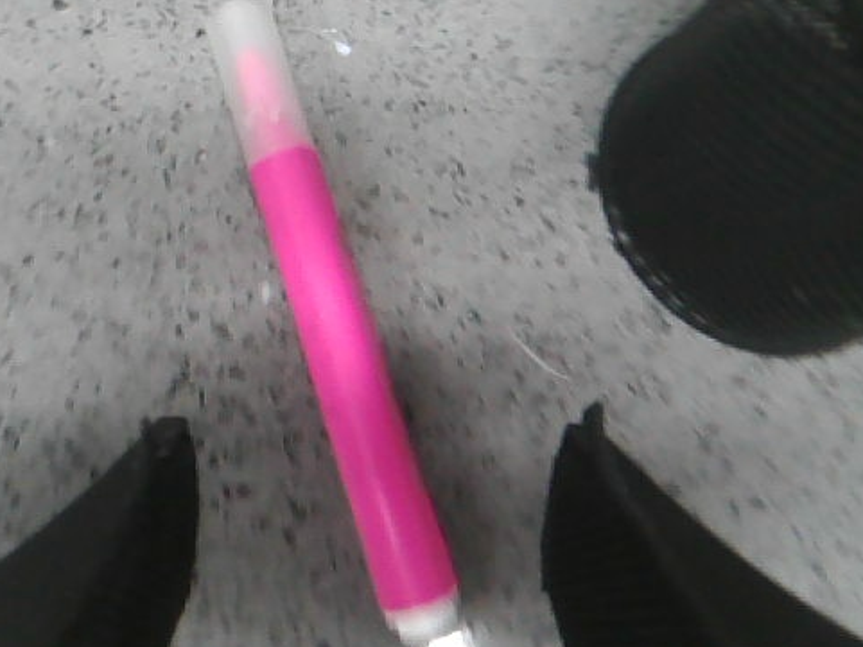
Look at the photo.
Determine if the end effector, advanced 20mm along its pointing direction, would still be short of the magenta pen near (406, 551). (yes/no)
Yes.

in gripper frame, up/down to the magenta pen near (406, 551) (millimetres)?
44mm down.

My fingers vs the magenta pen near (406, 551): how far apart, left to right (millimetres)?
6mm right.

